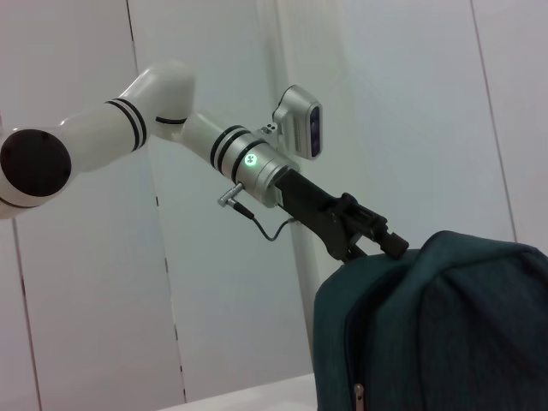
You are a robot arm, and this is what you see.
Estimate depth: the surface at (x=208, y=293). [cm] That's 136.3 centimeters.
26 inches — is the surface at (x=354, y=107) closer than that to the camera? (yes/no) no
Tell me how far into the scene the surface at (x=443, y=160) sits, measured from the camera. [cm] I'd estimate 82.8 centimeters.
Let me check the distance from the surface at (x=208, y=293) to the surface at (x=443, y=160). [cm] Estimated: 76.0 centimeters.
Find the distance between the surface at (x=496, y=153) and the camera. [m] It's 0.720 meters away.
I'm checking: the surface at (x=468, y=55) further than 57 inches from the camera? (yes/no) no
